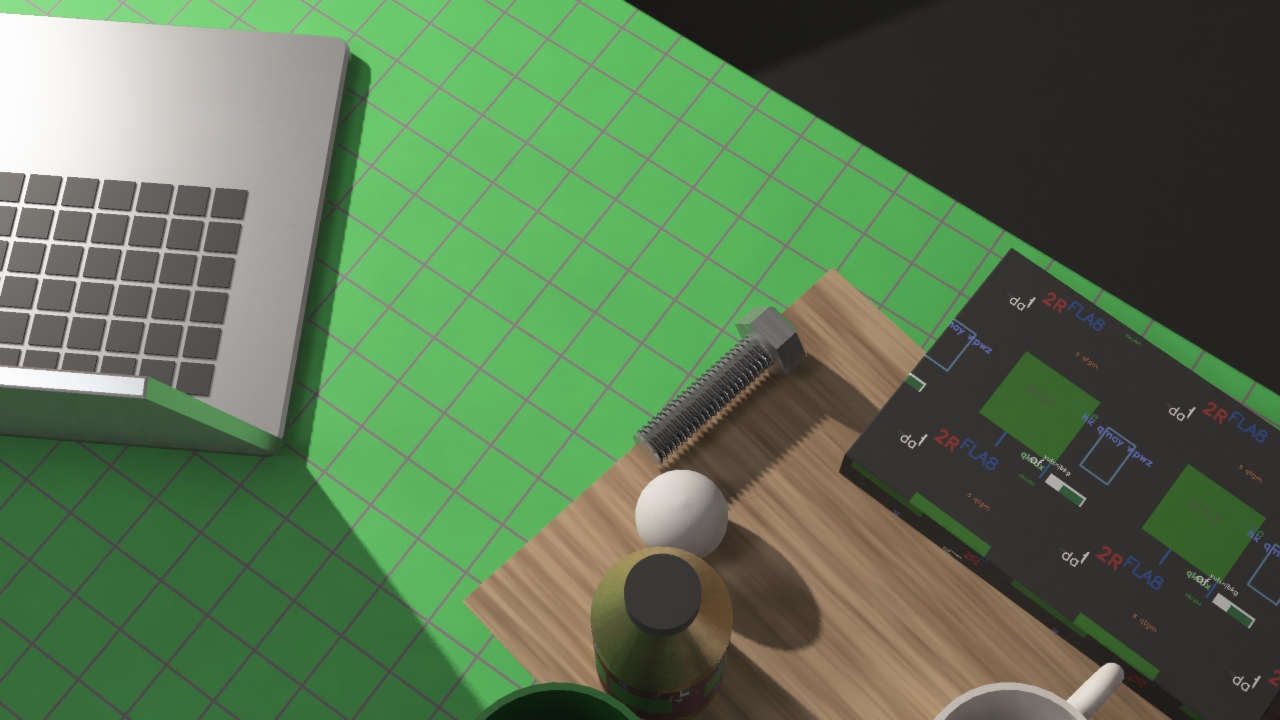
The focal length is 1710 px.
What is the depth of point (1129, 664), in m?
0.76
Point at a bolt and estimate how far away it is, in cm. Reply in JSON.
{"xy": [724, 381], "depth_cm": 81.1}
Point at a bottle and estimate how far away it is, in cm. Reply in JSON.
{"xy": [661, 633], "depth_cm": 66.3}
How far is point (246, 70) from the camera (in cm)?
89.1
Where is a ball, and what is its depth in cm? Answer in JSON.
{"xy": [682, 513], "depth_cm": 76.7}
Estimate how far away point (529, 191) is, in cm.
87.7
